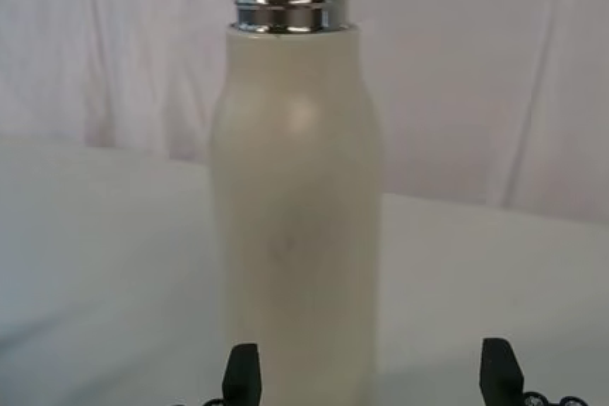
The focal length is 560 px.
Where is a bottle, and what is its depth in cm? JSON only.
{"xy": [296, 147], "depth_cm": 17.9}
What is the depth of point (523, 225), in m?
0.508
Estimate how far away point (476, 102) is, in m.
0.548
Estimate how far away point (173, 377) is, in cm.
32.2
